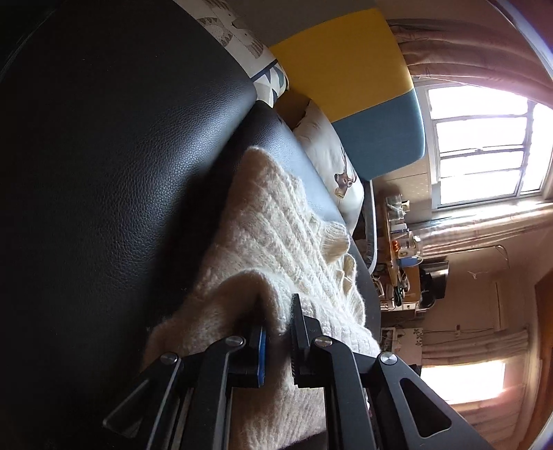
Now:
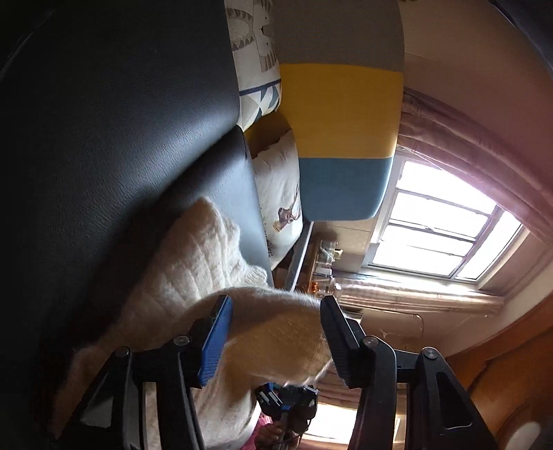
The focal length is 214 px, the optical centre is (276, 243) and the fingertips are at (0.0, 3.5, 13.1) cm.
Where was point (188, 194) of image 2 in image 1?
[239, 156]
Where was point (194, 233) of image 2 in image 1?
[254, 178]
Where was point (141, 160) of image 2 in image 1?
[181, 144]
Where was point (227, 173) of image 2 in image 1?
[271, 138]
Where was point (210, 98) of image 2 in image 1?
[224, 83]
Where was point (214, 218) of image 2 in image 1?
[268, 159]
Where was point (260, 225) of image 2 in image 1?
[323, 188]
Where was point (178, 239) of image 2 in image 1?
[241, 188]
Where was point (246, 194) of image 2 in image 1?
[296, 156]
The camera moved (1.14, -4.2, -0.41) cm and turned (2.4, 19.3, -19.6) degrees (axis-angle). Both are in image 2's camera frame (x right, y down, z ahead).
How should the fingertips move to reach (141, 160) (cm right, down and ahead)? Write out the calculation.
Same point in image 1: (181, 144)
Lens distortion: too large to triangulate
Estimated depth ≈ 12.4 cm
Right of the camera ≈ -9.8 cm
Down from the camera ≈ -6.0 cm
Offset = (right, down, depth) - fingertips = (-9.8, -6.0, 12.4) - (0.0, 3.5, 13.1) = (-9.8, -9.5, -0.7) cm
If I closed now, would that point be between the fingertips? no
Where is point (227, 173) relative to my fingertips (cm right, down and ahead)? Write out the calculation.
Same point in image 1: (271, 138)
Lens distortion: too large to triangulate
Estimated depth ≈ 24.3 cm
Right of the camera ≈ -5.8 cm
Down from the camera ≈ -8.4 cm
Offset = (right, down, depth) - fingertips = (-5.8, -8.4, 24.3) - (0.0, 3.5, 13.1) = (-5.8, -11.9, 11.2) cm
If I closed now, would that point be between the fingertips? no
